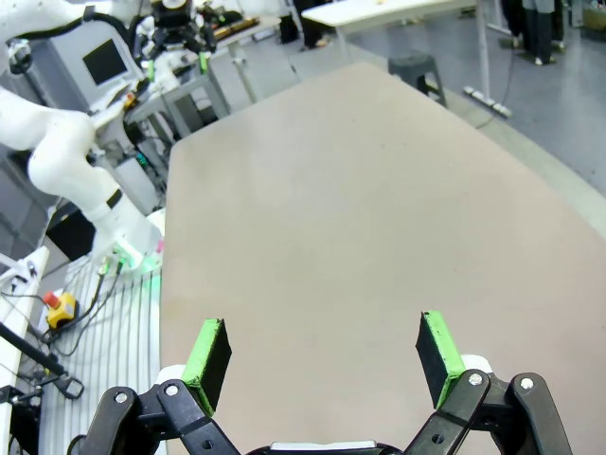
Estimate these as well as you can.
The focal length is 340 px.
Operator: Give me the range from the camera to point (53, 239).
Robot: 194.6 centimetres
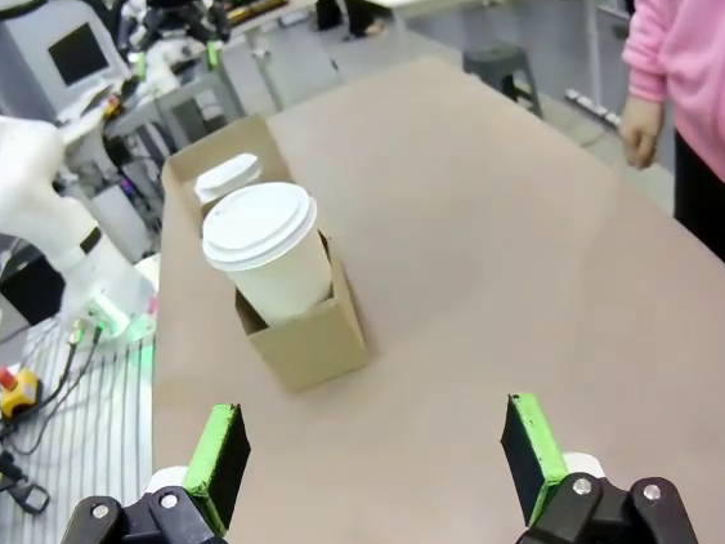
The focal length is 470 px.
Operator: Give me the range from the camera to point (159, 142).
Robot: 217.3 centimetres
